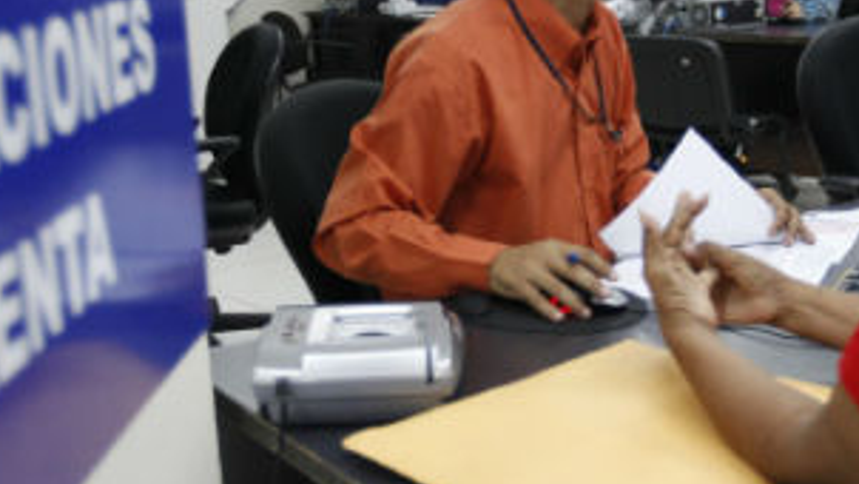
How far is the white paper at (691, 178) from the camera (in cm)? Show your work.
Opposite edges: (719, 152), (614, 257)
True size ≈ 19.2 cm
Size in the image = √((719 − 614)² + (257 − 152)²) = 148 px
Focal length ≈ 1200 px
Distance = focal length × true size / size in the image = 1200 × 19.2 / 148 = 155.7 cm
